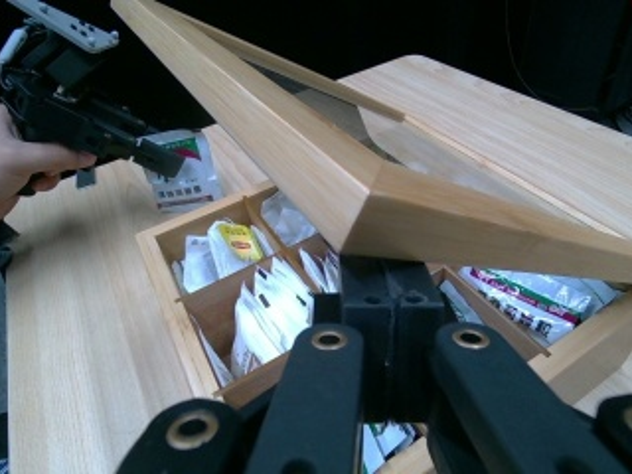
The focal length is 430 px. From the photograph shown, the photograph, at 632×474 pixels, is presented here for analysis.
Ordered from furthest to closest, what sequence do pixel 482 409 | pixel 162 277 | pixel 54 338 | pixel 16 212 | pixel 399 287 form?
pixel 16 212 > pixel 54 338 > pixel 162 277 > pixel 399 287 > pixel 482 409

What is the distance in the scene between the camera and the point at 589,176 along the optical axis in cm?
39.5

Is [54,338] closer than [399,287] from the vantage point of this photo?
No

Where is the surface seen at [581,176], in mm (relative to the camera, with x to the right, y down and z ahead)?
(255, -58, 397)

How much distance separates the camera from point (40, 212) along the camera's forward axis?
0.481 m

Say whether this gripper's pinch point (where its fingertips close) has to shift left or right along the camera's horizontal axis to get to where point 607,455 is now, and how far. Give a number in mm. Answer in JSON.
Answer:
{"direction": "right", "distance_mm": 17}

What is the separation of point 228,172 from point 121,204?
0.117m

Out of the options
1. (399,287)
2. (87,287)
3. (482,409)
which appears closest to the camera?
(482,409)

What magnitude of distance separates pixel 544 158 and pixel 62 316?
46.6cm

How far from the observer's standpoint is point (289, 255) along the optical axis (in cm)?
26.6

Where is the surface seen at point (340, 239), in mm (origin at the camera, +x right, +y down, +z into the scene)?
(5, 1, 83)

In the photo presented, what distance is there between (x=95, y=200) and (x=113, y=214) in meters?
0.044

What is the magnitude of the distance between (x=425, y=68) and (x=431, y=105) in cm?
11.9

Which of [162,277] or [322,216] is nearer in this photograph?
[322,216]

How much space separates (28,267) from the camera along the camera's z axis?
414 millimetres

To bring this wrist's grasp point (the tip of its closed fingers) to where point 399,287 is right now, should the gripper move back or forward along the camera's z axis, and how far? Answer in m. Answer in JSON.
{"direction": "back", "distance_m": 0.032}

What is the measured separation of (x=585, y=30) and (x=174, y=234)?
65.22 inches

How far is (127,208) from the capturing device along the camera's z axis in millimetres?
460

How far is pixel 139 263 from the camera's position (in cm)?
39.2

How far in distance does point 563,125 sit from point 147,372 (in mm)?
479

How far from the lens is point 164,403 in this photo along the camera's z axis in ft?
0.940

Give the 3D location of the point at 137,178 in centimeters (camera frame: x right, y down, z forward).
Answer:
(-20.3, -6.7, 50.1)

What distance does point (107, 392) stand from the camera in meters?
0.299

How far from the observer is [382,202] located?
7.8 centimetres

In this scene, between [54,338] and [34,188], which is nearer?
[54,338]

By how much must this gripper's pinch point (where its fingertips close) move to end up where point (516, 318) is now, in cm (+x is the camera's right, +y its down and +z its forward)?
(8.9, 3.6, 10.5)

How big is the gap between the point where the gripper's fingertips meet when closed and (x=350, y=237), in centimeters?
3.2
